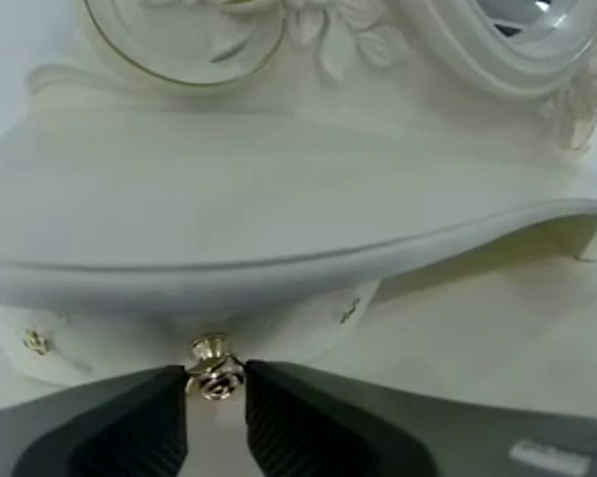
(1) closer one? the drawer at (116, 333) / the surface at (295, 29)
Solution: Looks like the drawer at (116, 333).
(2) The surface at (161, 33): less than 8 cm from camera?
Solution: no
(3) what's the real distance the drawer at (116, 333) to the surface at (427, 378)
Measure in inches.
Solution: That's roughly 7.5 in.
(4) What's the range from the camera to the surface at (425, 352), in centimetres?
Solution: Approximately 21.7 cm.
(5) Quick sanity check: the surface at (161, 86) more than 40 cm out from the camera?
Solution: no
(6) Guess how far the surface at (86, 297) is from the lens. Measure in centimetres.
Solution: It's roughly 6.9 cm from the lens.
